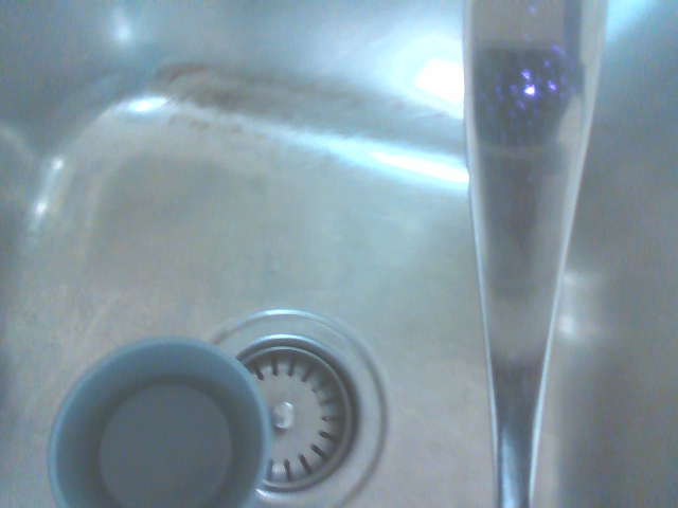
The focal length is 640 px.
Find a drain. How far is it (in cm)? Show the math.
Location: (304, 392)
Edge pixels: (286, 335), (316, 482)
Size in the image = √((316 − 286)² + (482 − 335)²) = 150 px
Physical size ≈ 8.8 cm
Distance from the camera = focal length × physical size ÷ size in the image = 640 × 8.8 ÷ 150 = 37.5 cm
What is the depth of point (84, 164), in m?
0.410
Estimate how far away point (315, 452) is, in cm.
38.6
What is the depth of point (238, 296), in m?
0.400
